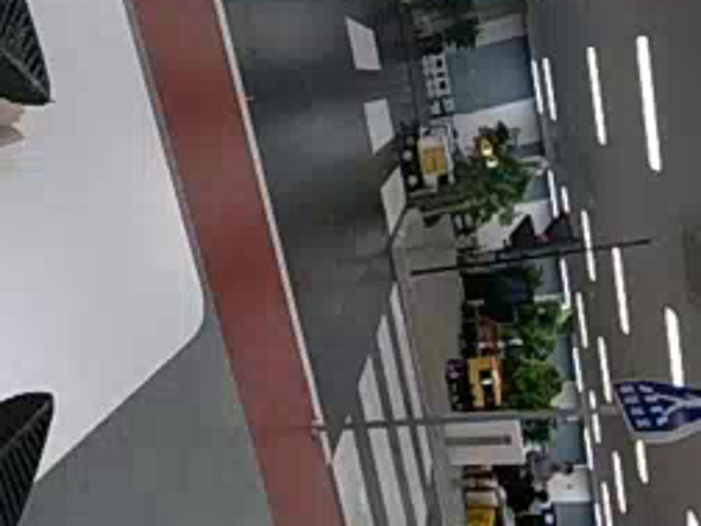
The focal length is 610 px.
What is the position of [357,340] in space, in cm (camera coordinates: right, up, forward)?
(3.7, -60.0, 473.3)

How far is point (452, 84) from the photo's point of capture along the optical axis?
13963 mm

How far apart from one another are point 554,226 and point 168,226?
648.4 cm

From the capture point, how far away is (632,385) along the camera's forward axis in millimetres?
3151

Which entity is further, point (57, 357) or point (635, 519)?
point (635, 519)

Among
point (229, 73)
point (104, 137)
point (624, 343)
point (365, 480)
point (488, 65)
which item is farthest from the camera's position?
point (488, 65)

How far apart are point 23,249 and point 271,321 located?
8.687 ft

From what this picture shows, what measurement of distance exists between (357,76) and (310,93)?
2285 millimetres

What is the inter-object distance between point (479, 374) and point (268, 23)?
673.4 cm

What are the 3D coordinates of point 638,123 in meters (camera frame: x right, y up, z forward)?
(2.948, 1.446, 6.518)

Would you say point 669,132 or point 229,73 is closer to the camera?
point 229,73

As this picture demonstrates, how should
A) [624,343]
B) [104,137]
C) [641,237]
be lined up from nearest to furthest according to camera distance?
[104,137] < [641,237] < [624,343]

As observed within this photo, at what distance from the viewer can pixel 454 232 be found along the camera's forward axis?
10.070 metres

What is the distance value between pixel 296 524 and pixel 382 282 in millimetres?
3474

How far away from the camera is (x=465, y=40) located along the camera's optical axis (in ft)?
44.513

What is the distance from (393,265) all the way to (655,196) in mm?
2720

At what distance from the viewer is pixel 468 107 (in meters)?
14.020

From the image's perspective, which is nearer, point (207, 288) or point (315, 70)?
point (207, 288)

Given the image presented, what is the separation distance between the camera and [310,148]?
4.229 metres

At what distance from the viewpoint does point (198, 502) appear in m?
2.060

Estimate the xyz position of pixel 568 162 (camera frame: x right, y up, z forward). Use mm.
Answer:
(4072, 1903, 11814)

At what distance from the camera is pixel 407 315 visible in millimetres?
7078

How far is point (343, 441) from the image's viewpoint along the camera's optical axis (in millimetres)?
3929
